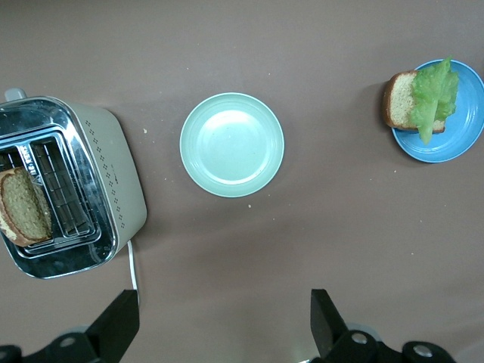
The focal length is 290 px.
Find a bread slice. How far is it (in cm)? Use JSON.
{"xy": [26, 221], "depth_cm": 38.7}
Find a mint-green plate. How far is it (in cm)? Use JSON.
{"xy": [232, 138], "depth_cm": 57.5}
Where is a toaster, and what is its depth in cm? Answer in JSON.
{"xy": [71, 145], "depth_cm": 39.1}
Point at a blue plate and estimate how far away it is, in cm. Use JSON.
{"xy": [464, 125], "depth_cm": 59.1}
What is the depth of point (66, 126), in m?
0.387
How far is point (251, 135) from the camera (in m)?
0.575
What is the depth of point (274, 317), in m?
0.652
